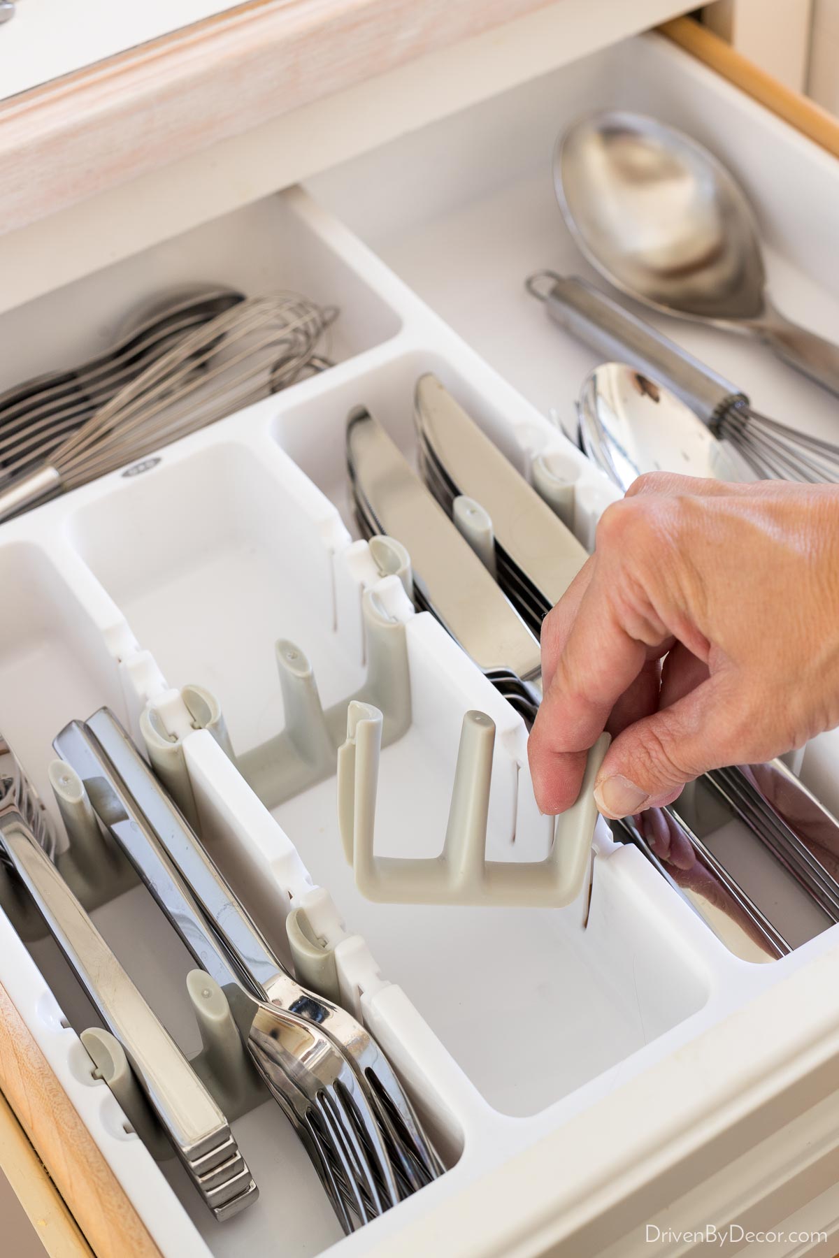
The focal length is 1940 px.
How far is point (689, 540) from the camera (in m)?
0.506
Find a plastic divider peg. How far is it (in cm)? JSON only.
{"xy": [462, 830], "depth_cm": 51.7}
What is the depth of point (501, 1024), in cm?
55.6
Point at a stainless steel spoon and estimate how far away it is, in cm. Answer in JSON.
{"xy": [647, 430], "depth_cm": 67.8}
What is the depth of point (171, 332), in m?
0.729
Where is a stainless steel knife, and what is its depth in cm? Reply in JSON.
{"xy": [440, 561], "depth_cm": 62.8}
